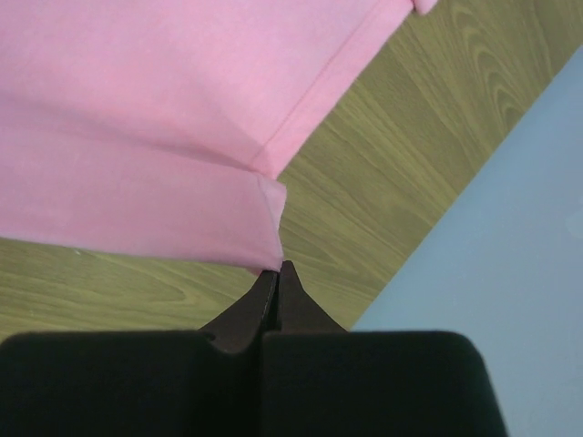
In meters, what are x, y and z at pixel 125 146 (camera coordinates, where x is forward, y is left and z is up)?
(0.198, 0.093, 0.042)

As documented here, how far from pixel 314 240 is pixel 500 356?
0.683 feet

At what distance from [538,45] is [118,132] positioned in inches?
14.17

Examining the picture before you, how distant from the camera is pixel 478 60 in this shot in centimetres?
29.6

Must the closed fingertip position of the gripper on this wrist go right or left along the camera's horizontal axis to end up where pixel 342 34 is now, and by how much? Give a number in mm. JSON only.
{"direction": "right", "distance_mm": 37}

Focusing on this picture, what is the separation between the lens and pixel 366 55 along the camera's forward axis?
244mm

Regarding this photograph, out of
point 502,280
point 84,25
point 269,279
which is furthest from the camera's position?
point 502,280

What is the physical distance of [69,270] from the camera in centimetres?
21.8

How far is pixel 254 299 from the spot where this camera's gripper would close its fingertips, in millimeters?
49

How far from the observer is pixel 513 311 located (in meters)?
0.33

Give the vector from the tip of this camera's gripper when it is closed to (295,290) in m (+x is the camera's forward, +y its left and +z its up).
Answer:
(-0.040, -0.006, -0.002)

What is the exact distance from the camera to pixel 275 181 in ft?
0.84

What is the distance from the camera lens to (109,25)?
0.561 ft

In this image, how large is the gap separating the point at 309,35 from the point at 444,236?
254 mm

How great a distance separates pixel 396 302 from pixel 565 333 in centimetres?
14.8

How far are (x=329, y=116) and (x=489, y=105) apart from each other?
0.18 meters

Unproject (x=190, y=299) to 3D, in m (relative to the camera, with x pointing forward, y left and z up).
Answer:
(0.272, 0.078, -0.060)

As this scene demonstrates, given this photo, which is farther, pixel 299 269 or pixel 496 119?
pixel 496 119

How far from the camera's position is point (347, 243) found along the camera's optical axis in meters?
0.33

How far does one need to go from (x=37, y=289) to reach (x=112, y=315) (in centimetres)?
5.0

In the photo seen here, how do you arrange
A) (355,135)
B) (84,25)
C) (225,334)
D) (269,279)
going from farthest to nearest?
(355,135), (84,25), (269,279), (225,334)

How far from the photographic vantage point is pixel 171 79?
0.640 feet

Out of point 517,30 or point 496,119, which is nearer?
point 517,30

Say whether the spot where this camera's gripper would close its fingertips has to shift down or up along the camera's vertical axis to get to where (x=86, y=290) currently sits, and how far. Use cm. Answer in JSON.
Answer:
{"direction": "down", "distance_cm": 2.6}

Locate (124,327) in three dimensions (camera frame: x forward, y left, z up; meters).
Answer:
(0.256, 0.121, -0.076)

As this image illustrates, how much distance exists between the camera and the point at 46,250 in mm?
206
